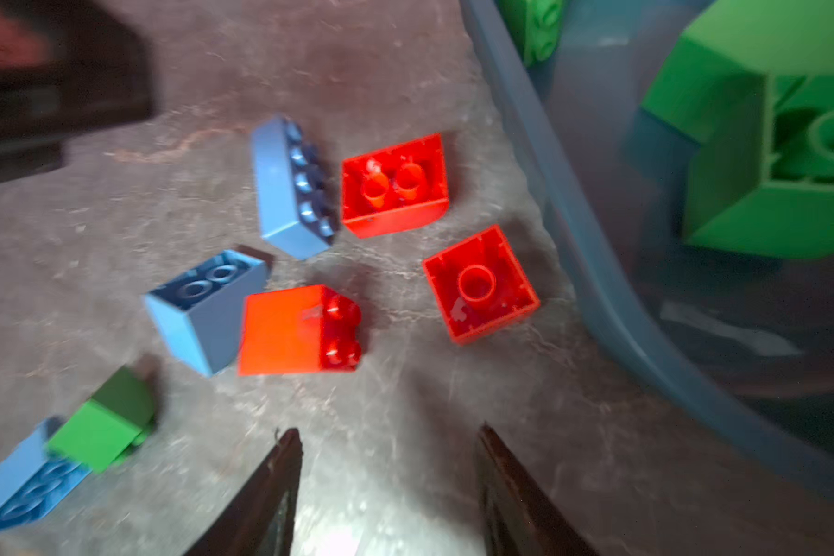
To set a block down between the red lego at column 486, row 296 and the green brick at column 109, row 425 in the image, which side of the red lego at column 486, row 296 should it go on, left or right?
left
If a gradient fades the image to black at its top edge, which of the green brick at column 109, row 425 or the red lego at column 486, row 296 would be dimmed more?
the red lego
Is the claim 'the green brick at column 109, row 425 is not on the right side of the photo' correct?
yes
